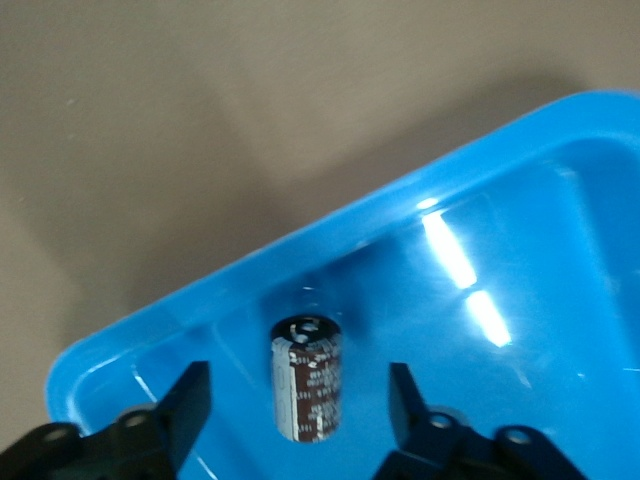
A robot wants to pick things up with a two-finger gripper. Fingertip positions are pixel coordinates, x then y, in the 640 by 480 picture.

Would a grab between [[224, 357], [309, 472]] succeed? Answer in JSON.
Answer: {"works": false, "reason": "slips"}

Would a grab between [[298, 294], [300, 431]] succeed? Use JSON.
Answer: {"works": true}

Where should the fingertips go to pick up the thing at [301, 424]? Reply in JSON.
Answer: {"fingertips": [[252, 367], [363, 368]]}

